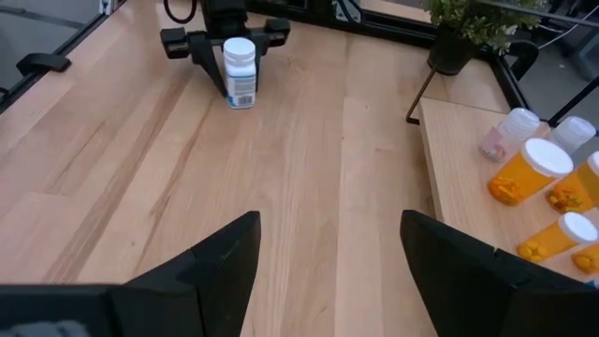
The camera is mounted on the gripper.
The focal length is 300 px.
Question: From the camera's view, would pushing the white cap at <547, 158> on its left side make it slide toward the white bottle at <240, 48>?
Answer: no

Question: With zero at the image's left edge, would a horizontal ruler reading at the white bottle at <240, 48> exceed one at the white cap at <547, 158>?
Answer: no

